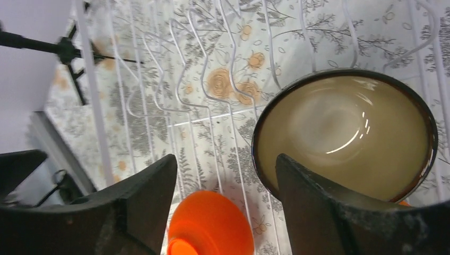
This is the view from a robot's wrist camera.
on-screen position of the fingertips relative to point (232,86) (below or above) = Below
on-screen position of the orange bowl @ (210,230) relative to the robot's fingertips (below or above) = Below
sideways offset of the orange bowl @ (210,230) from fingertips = Left 0.017 m
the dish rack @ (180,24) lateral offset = Left 0.064 m
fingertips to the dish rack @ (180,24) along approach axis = 0.232 m
